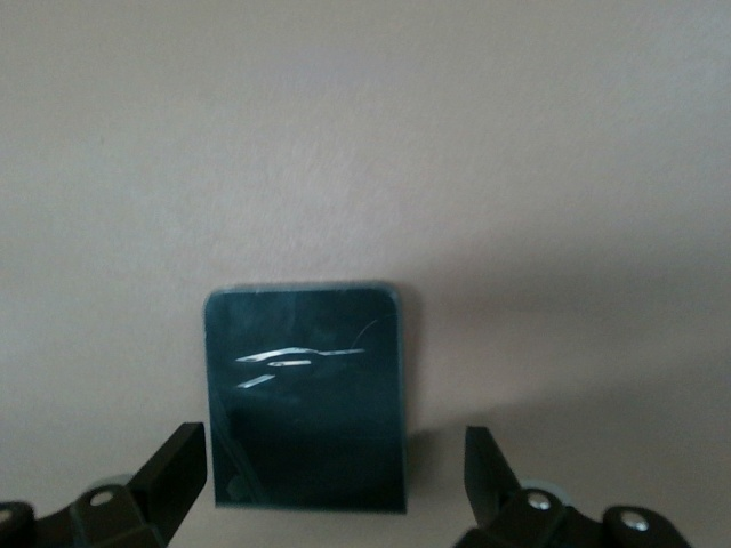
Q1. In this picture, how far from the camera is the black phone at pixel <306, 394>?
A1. 17 cm

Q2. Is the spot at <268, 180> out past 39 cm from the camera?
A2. nope

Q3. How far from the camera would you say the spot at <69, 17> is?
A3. 19 cm

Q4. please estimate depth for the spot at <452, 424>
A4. 17 cm

